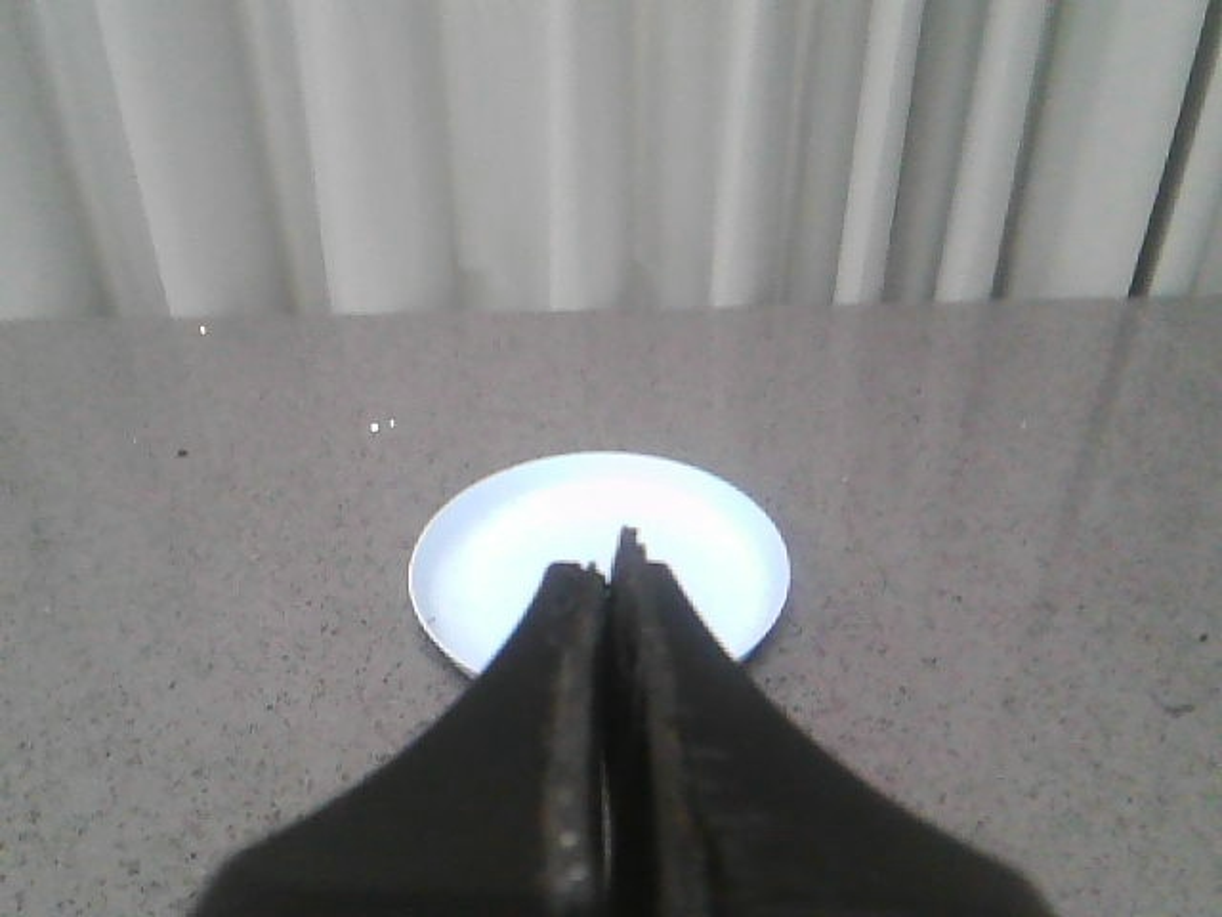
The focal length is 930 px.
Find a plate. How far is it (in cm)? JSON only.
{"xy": [526, 526], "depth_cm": 50.8}
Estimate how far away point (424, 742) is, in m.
0.08
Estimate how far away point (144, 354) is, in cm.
70.0
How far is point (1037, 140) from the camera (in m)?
0.75
